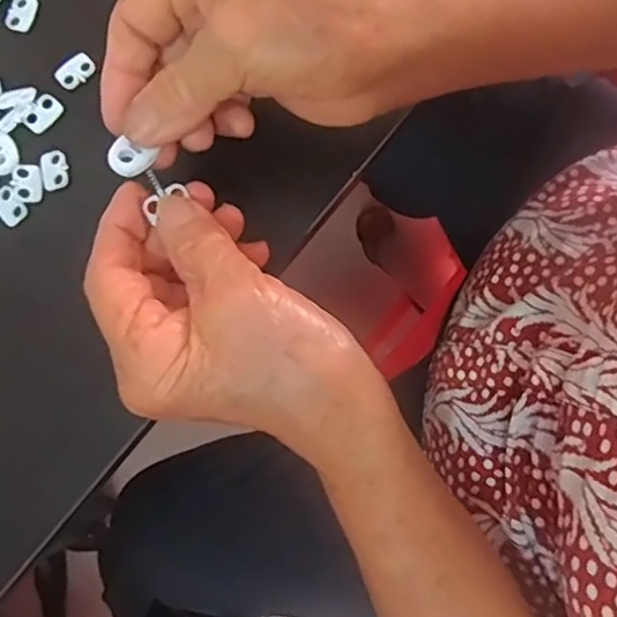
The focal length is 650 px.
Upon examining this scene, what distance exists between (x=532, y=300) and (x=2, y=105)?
0.280 meters

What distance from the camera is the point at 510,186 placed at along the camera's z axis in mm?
522

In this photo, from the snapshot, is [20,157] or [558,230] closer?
[20,157]

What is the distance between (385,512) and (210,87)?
6.46 inches

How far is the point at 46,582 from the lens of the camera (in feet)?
3.336

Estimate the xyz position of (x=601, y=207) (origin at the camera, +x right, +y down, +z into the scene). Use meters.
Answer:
(0.161, -0.056, 0.345)

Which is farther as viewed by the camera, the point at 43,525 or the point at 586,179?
the point at 43,525

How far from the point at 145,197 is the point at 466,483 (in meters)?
0.228

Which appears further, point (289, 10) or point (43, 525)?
point (43, 525)

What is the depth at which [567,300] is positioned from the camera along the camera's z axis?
0.316 m

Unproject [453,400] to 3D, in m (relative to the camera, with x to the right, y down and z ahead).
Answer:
(0.084, 0.052, 0.374)

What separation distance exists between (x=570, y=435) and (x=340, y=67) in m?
0.176

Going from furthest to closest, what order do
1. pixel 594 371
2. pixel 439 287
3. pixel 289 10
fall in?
1. pixel 439 287
2. pixel 594 371
3. pixel 289 10

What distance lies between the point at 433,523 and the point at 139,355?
4.93 inches

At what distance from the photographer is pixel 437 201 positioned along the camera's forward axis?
0.540 metres

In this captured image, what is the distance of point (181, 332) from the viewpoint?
21.8cm

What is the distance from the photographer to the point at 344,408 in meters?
0.224

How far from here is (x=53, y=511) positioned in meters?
0.634

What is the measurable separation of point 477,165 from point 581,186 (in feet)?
0.525

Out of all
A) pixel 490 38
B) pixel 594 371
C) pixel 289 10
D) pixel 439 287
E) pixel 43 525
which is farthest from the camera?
pixel 439 287

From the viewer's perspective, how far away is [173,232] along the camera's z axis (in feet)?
0.801

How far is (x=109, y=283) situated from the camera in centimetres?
22.6

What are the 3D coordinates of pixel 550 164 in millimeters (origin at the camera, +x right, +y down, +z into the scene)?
(197, -117, 508)
